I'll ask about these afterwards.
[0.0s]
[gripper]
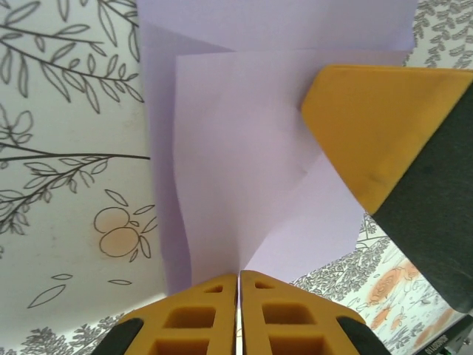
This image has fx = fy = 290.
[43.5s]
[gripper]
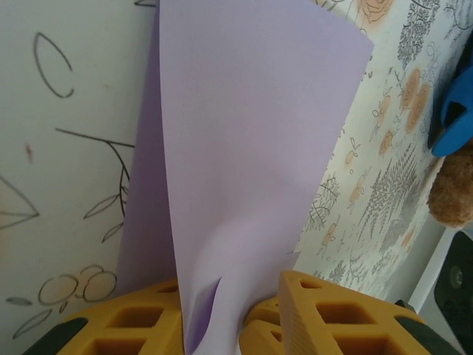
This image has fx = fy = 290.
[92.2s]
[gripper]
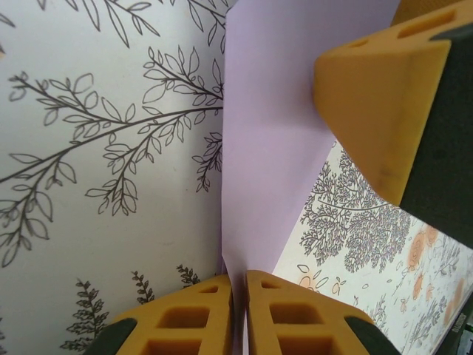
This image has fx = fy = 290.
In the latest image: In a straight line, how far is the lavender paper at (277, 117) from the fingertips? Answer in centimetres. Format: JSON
{"result_cm": 5.4}
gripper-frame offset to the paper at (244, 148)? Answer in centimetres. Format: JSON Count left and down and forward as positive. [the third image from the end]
{"left_cm": -0.1, "down_cm": -4.2, "forward_cm": 1.3}
